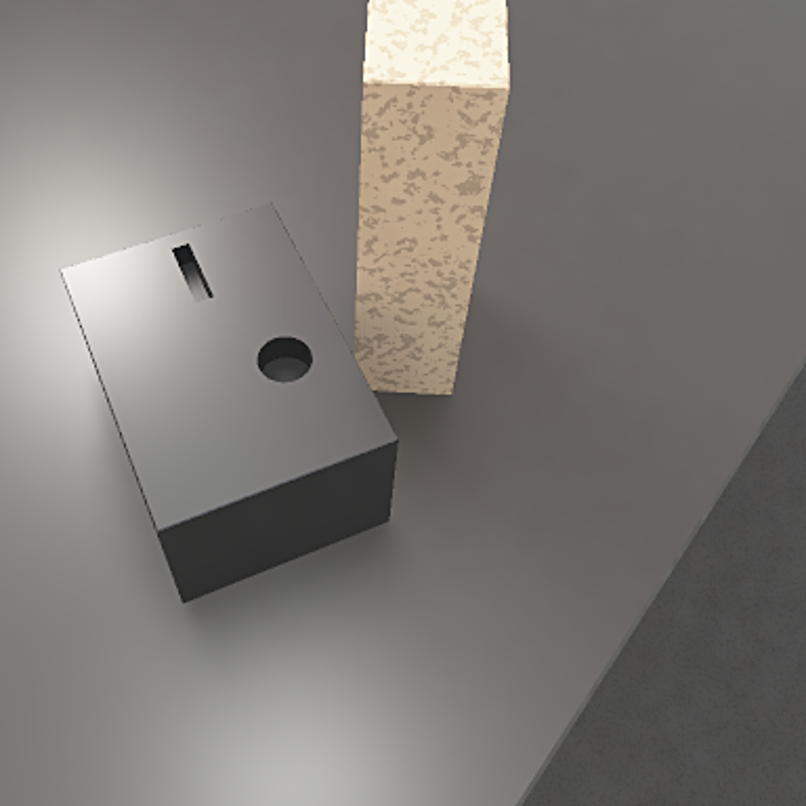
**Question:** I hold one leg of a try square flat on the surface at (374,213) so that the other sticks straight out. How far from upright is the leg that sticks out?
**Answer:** 90 degrees

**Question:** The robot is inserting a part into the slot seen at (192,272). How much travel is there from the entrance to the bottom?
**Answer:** 1.3 cm

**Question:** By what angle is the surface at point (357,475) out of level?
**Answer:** 90 degrees

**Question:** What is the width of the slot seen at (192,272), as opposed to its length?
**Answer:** 0.8 cm

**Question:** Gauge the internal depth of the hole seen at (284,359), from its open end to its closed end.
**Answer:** 1.6 cm

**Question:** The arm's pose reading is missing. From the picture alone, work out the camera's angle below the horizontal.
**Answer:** 58 degrees

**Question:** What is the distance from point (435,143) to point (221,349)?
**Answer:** 12.6 cm

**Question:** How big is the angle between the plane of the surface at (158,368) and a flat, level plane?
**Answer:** 0 degrees

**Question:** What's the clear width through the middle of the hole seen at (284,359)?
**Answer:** 2.3 cm

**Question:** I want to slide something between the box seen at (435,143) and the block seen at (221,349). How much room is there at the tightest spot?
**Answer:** 1.4 cm

